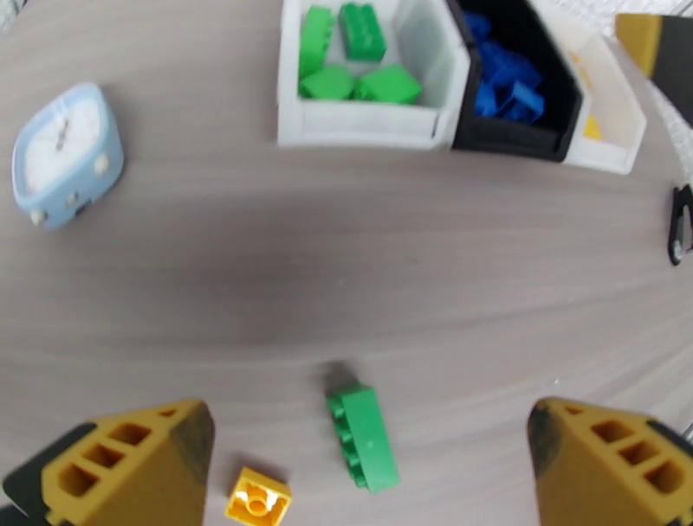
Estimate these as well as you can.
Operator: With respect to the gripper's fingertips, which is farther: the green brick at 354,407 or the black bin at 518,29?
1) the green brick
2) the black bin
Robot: 2
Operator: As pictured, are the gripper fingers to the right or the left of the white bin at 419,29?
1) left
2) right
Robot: 1
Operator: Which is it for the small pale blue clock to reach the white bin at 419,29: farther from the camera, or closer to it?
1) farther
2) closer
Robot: 1
